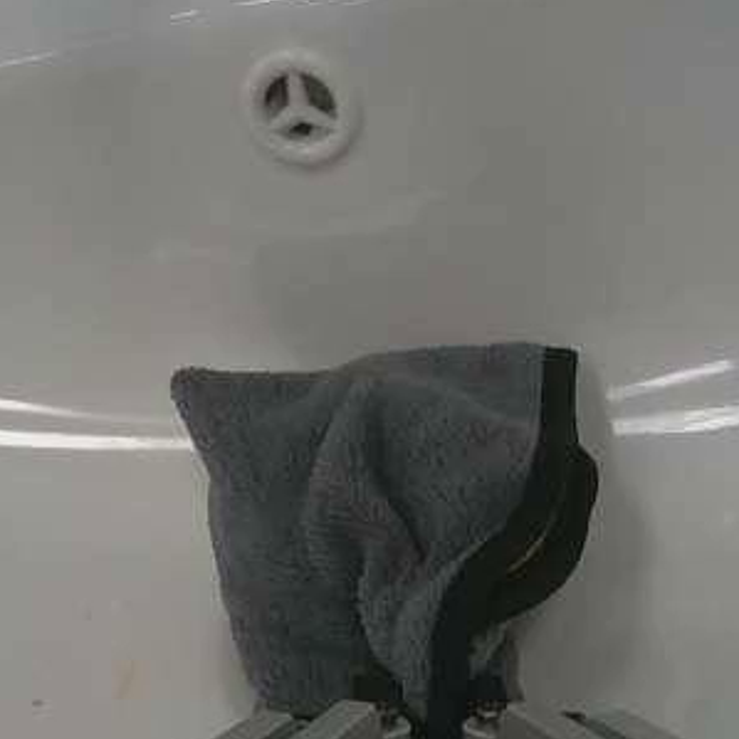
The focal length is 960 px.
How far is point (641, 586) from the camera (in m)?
0.229
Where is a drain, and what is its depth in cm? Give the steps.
Position in the image: (302, 114)
Edges: (272, 54), (326, 162)
Span in pixels = √((326 − 272)² + (162 − 54)²) = 121 px
True span ≈ 2.6 cm
Depth = focal length × true span ÷ span in pixels = 960 × 2.6 ÷ 121 = 20.6 cm
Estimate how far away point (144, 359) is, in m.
0.272
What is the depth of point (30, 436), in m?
0.284
